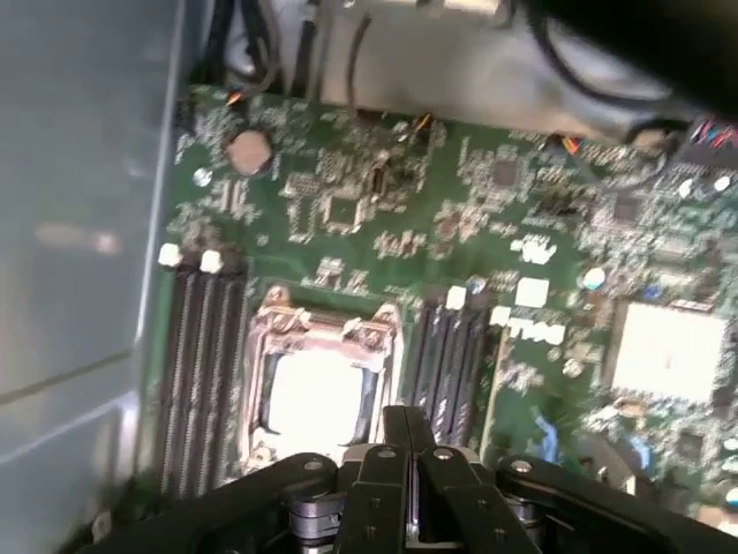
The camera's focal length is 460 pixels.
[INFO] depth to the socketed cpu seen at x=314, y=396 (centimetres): 22
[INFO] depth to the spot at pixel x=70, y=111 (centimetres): 16
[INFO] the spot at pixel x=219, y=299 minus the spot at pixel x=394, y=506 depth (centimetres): 13
